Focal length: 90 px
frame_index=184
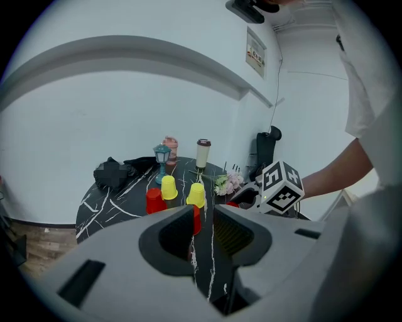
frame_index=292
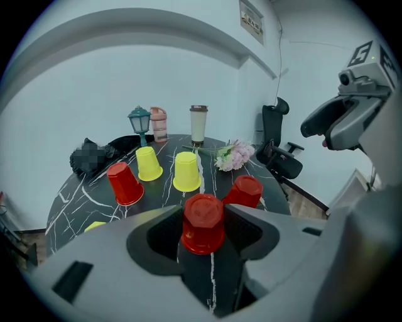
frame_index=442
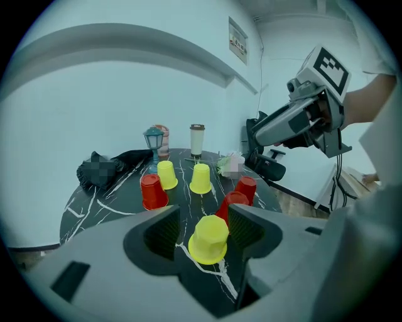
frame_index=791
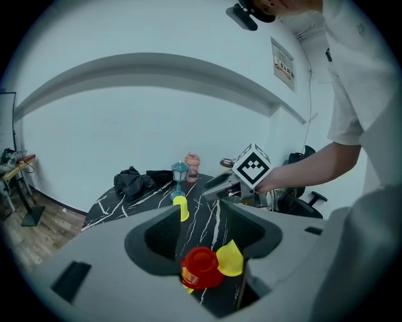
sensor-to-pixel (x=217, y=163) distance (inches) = 32
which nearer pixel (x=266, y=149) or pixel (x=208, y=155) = pixel (x=208, y=155)
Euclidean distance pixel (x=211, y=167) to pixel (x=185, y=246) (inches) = 25
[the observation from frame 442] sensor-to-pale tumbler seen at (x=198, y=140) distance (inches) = 21
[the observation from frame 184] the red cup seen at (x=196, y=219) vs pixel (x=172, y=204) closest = red cup seen at (x=196, y=219)
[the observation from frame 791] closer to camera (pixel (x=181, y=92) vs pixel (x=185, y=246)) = pixel (x=185, y=246)
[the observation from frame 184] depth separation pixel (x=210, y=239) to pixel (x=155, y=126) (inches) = 15
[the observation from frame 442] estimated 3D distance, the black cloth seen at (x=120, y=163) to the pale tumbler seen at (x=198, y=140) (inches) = 16
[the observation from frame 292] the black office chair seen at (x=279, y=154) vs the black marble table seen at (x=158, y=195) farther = black office chair
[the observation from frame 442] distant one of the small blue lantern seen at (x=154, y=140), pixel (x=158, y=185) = small blue lantern seen at (x=154, y=140)
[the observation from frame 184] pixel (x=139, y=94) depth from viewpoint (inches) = 19
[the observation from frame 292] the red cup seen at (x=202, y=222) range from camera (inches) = 4
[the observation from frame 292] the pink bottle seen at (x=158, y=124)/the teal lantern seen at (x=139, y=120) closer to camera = teal lantern
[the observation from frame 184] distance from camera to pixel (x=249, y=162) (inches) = 55
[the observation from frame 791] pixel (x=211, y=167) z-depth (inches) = 32
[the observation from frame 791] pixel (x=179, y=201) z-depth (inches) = 13
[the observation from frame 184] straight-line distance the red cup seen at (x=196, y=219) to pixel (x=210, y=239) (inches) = 3
